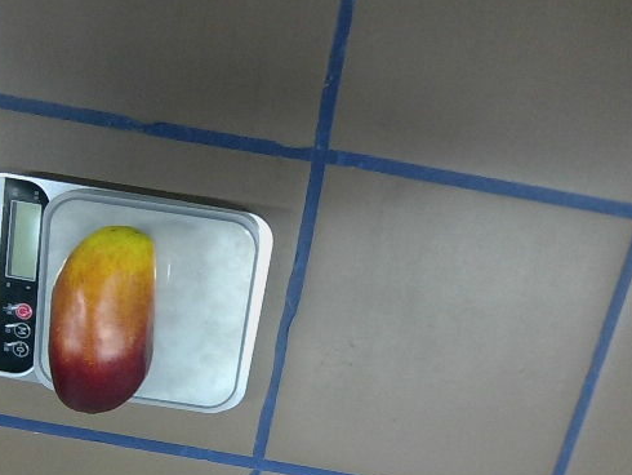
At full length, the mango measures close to 120 mm.
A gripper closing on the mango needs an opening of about 62 mm.
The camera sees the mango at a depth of 365 mm.
